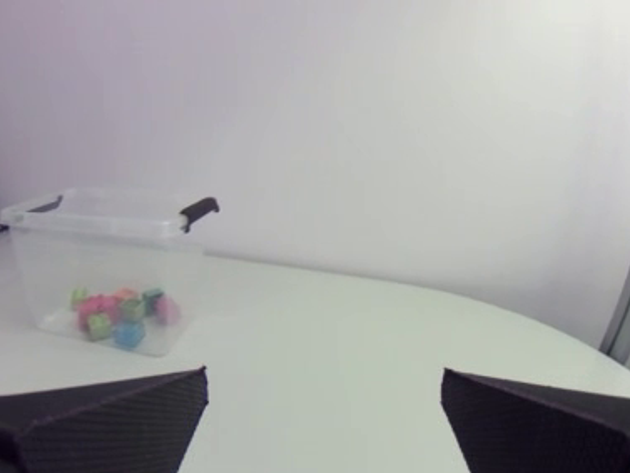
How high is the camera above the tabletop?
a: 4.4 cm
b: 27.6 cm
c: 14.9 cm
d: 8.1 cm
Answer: b: 27.6 cm
